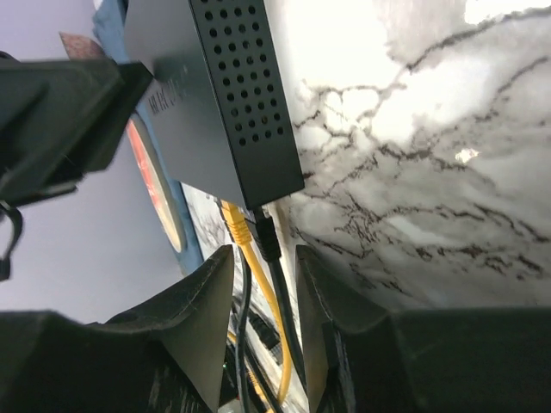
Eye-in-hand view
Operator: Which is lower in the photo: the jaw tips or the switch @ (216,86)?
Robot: the jaw tips
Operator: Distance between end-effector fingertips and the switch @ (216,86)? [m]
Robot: 0.07 m
